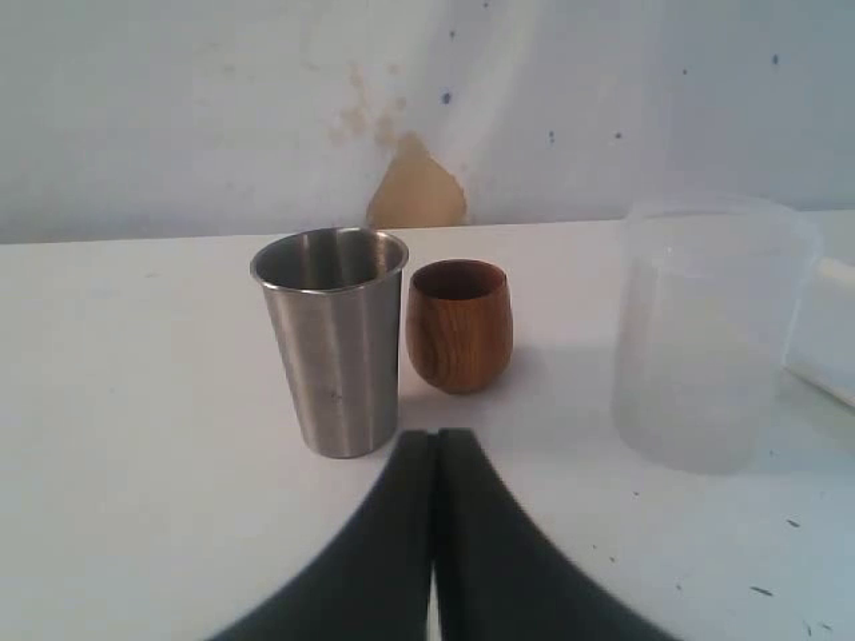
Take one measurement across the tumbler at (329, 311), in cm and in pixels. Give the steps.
True size ≈ 14.1 cm
Edge pixels: (329, 229), (329, 457)
Size in pixels = 457 − 229 = 228 px
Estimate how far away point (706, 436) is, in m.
0.372
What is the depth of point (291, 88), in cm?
67.7
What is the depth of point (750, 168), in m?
0.741
